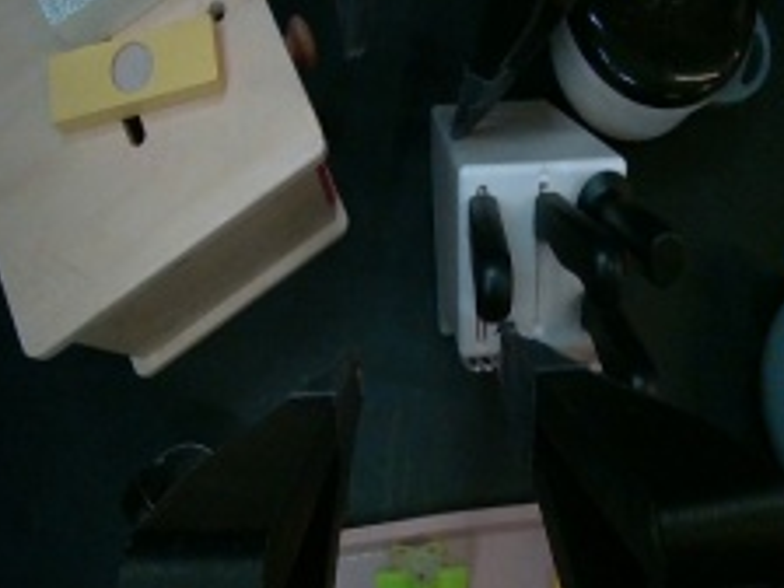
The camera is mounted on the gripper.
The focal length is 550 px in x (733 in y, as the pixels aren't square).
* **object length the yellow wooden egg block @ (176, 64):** 7 cm
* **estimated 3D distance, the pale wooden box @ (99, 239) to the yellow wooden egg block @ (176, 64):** 7 cm
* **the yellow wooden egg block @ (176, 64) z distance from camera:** 24 cm
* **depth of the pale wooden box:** 24 cm
